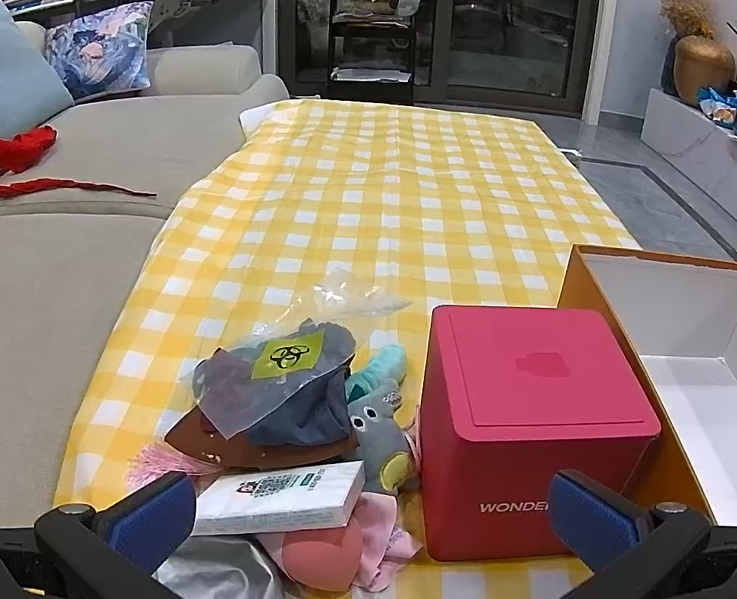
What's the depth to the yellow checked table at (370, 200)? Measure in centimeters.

It's about 77.2 centimeters away.

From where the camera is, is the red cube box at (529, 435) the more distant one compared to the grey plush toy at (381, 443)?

No

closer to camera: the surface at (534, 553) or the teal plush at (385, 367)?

The surface at (534, 553), it seems.

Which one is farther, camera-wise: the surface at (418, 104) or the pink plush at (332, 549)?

The surface at (418, 104), by depth.

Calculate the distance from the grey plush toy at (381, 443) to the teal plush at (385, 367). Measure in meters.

Best guess: 0.091 meters.

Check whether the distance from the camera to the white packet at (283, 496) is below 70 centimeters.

Yes

